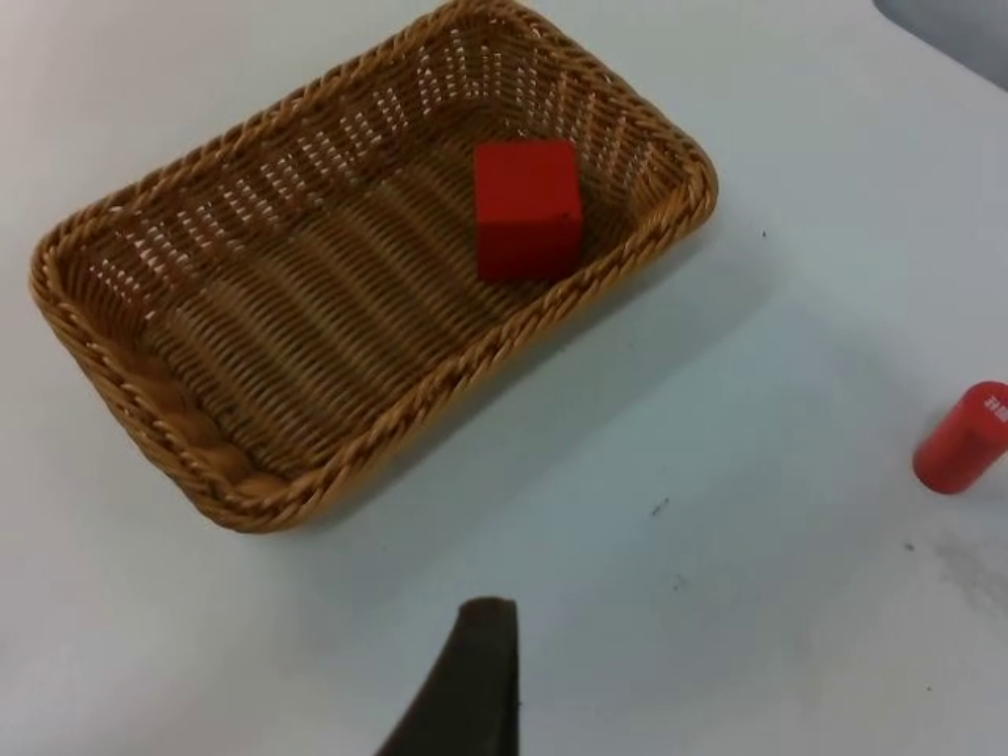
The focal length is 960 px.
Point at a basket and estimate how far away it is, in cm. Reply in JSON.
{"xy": [443, 386], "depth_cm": 41.7}
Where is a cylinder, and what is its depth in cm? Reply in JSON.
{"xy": [961, 440], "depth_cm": 41.7}
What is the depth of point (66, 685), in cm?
41.1
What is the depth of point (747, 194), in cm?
54.2
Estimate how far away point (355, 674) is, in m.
0.41
